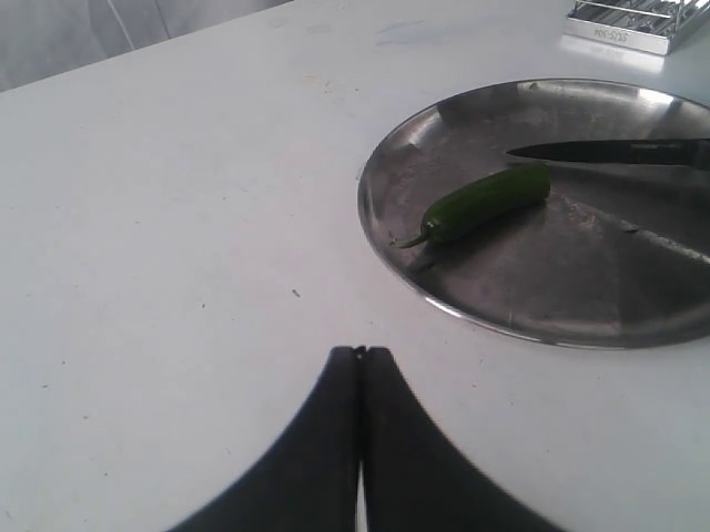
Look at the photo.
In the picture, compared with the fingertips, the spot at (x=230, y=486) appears lower.
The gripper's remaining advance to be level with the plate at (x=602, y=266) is 18.3 cm.
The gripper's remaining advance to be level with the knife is 25.4 cm.
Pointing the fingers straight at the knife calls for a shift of 20.5 cm to the right and 0.0 cm up.
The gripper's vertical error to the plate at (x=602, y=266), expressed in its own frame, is 5.0 cm down.
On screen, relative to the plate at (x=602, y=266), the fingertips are lower.
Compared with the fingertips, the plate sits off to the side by 13.8 cm to the right.
